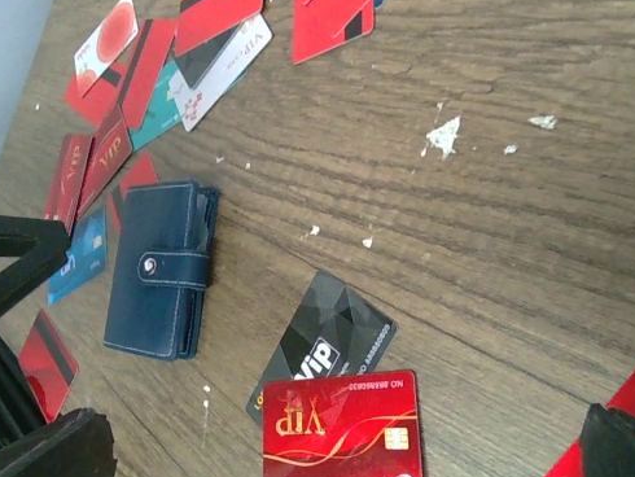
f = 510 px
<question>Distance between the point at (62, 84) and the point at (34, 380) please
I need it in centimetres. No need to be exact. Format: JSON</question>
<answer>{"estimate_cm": 27}</answer>
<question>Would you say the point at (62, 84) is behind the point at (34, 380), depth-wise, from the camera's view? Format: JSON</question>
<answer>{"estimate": true}</answer>
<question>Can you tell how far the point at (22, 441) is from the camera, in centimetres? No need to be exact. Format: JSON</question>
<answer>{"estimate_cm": 8}</answer>
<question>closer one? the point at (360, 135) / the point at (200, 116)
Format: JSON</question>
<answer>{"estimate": "point at (360, 135)"}</answer>
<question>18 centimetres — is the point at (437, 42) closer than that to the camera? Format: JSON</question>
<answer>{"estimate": false}</answer>
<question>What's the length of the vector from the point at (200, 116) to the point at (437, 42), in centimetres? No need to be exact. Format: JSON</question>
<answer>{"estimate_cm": 17}</answer>
